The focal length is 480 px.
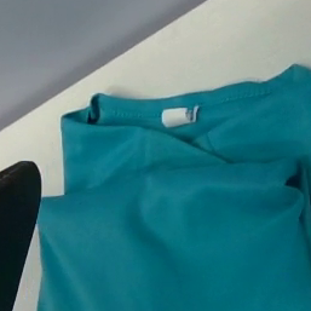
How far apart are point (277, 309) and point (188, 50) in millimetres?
179

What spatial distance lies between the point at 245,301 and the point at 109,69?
0.20m

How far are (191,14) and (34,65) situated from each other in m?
0.14

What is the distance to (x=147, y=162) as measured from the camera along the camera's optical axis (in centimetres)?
32.6

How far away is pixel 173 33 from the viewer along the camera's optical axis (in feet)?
1.12

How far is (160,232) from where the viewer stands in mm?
293

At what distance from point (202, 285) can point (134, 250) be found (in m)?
0.05

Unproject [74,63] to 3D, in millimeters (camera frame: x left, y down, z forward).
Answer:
(66, -76, 390)

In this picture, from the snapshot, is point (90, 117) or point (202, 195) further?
point (90, 117)

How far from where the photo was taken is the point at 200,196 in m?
0.28

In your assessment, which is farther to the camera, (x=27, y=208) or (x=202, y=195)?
(x=202, y=195)

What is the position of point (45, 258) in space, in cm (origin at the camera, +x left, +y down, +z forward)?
(7.6, 7.0, 34.2)

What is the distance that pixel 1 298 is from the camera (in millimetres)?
126

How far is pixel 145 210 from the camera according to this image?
11.96 inches

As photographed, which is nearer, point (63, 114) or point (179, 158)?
point (179, 158)

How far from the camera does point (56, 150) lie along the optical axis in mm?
404

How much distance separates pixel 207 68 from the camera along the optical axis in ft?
1.05
